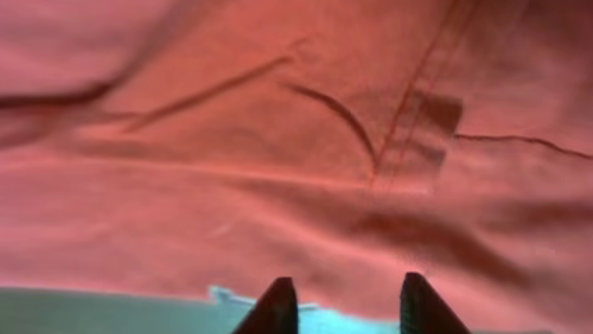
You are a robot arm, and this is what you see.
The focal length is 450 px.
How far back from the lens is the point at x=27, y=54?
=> 171mm
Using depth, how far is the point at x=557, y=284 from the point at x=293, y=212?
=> 105mm
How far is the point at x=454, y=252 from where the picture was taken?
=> 168mm
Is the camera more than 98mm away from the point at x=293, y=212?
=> yes
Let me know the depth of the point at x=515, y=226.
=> 158mm
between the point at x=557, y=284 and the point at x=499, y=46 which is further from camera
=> the point at x=557, y=284
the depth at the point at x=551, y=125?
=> 138mm
